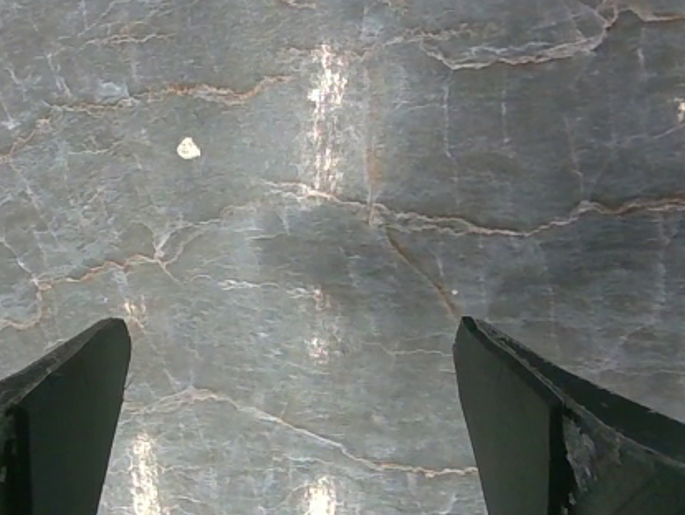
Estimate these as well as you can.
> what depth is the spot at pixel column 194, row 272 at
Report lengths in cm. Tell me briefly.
Looks like 19.0 cm.
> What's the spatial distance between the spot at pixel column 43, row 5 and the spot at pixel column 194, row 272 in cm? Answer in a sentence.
The distance is about 9.0 cm.
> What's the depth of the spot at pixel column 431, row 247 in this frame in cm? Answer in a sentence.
The camera is 16.5 cm from the spot at pixel column 431, row 247.
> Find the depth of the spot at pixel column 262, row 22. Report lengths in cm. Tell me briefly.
Roughly 16.3 cm.
